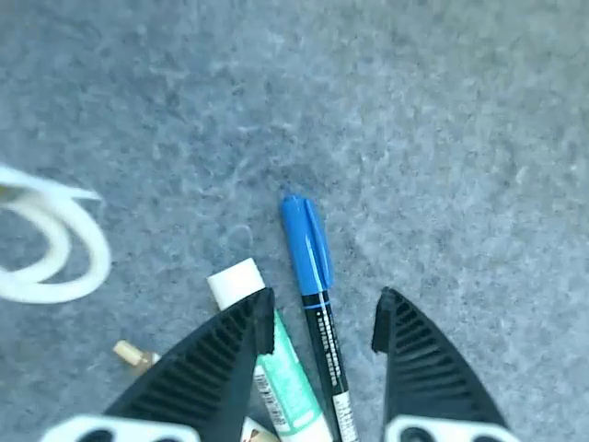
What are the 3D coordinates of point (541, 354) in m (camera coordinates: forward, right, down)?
(0.179, 0.101, 0.057)

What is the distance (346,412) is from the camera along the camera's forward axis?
0.171 metres

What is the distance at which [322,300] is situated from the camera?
6.62 inches

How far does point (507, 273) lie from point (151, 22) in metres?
0.186

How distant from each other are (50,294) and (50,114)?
7.6 cm

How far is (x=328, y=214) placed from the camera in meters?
0.177

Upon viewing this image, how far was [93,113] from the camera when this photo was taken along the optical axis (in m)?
0.176

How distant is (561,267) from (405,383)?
12.8 centimetres

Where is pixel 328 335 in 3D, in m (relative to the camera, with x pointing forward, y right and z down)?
(0.169, 0.009, 0.047)

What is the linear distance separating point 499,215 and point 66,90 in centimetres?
19.1

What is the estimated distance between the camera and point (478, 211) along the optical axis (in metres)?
0.178

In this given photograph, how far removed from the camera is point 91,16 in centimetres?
17.7

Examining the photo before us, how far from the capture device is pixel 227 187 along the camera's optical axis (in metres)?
0.176

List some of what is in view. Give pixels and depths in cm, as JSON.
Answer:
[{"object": "blue pen", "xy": [306, 245], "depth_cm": 16.8}, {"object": "glue stick", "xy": [276, 378], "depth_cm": 16.0}]

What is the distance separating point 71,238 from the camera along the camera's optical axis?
0.176m
